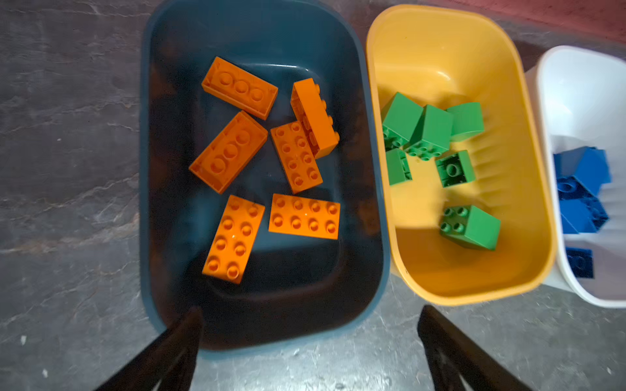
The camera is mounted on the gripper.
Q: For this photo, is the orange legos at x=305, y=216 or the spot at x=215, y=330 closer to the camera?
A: the spot at x=215, y=330
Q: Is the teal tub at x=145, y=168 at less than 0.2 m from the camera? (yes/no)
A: yes
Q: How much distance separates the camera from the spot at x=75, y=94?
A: about 0.199 m
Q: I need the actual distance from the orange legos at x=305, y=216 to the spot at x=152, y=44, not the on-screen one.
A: about 0.164 m
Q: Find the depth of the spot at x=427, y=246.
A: about 0.240 m
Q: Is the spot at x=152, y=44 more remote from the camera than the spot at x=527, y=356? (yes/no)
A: no
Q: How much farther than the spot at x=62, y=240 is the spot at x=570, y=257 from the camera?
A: about 0.066 m
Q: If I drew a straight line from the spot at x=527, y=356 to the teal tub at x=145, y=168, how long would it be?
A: about 0.412 m
